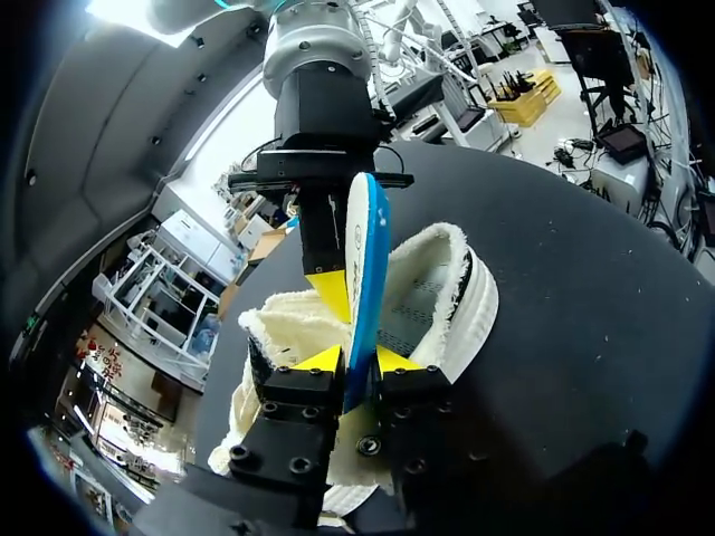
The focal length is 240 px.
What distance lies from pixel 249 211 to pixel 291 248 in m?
4.203

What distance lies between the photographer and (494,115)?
4.067ft

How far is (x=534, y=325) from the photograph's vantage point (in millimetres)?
107

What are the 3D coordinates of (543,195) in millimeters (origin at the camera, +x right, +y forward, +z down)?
(155, 149, -56)

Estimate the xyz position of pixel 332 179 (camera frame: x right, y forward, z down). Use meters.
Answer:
(-0.019, 0.158, -0.058)

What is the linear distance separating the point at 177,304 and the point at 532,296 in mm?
3521

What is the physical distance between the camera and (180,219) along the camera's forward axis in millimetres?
3369

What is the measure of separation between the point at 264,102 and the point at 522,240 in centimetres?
490.1

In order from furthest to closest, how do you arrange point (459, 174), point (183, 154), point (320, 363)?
point (183, 154), point (459, 174), point (320, 363)

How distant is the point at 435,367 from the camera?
87 millimetres

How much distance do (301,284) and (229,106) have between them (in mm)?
4687

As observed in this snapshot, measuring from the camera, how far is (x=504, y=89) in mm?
1312

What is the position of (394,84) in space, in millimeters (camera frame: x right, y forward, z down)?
(566, 2992, -2863)

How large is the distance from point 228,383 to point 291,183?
369 mm

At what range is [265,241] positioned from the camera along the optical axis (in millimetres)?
1471

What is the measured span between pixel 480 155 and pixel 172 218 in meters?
4.625

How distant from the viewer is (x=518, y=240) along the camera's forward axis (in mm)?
148

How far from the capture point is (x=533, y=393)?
0.277 ft

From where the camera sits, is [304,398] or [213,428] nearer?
[304,398]

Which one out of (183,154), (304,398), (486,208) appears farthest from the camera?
(183,154)

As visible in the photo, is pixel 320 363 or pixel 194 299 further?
pixel 194 299

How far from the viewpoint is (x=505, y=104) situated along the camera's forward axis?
4.334 feet

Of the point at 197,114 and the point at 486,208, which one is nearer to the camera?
the point at 486,208
